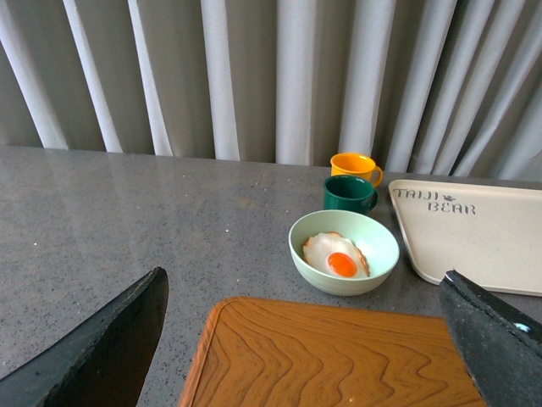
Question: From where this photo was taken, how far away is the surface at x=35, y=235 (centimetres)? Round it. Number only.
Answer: 50

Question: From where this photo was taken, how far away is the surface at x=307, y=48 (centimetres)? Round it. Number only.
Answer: 56

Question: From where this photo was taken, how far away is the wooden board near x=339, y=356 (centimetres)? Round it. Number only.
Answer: 32

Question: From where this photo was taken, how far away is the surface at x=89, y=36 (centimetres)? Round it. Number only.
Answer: 59

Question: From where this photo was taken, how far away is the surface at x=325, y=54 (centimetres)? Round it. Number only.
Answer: 58

